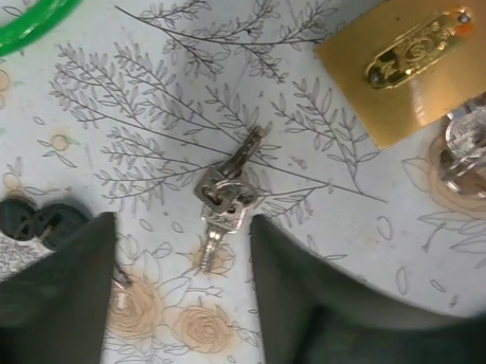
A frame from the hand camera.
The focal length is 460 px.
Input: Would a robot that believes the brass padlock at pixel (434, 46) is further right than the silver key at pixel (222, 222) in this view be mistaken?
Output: no
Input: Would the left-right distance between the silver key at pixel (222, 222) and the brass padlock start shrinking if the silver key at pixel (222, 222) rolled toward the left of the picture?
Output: no
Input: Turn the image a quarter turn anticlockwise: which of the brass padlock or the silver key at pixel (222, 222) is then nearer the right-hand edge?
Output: the silver key
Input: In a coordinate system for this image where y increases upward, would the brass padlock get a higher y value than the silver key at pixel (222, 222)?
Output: yes
